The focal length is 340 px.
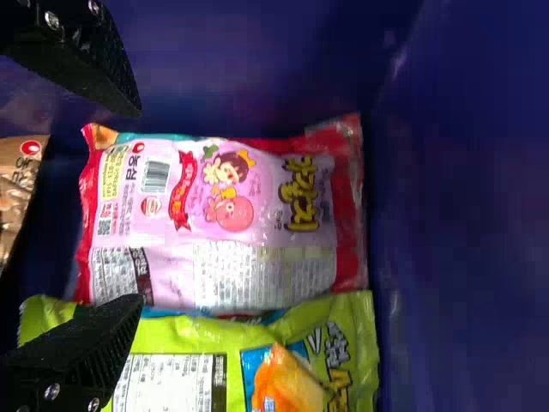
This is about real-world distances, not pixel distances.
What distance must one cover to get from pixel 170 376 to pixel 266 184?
0.141 metres

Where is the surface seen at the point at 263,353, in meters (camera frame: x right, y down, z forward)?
(-0.009, 0.093, 0.209)

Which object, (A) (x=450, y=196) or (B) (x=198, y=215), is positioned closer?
(A) (x=450, y=196)

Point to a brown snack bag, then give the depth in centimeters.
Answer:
(13, 189), 27.2 centimeters

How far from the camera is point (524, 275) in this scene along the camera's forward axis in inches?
4.84

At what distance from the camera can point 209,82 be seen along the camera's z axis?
0.246 m

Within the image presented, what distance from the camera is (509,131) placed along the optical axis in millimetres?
132

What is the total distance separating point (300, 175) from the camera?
0.260 metres

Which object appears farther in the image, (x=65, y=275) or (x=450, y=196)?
(x=65, y=275)

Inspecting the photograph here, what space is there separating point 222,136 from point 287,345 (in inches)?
7.25

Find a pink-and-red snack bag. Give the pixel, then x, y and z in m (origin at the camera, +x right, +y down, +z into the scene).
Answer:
[232, 210], at (-0.034, 0.005, 0.248)

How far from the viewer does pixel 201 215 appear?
246 mm

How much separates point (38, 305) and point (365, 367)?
21.9 cm

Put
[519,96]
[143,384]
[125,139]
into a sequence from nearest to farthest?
1. [519,96]
2. [143,384]
3. [125,139]

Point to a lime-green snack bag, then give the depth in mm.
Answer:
[317, 322], 229 mm

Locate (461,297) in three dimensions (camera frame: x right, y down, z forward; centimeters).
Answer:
(8.6, 4.4, 15.8)

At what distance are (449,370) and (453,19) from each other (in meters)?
0.177

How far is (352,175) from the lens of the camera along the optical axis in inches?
10.69

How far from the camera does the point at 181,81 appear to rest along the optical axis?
243mm

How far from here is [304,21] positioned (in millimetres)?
203
